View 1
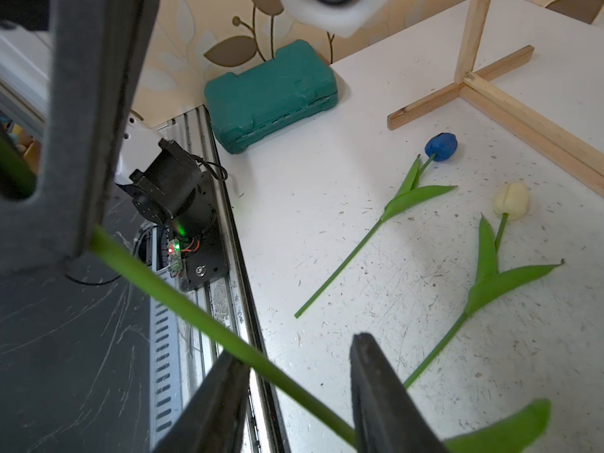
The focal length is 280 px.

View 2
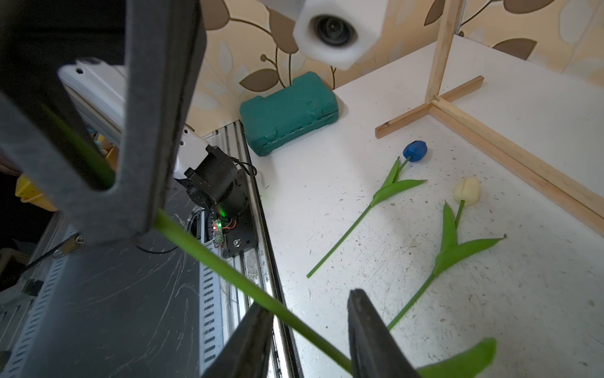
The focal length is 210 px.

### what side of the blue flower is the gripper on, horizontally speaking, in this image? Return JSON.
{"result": "left"}

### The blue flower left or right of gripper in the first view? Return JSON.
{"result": "right"}

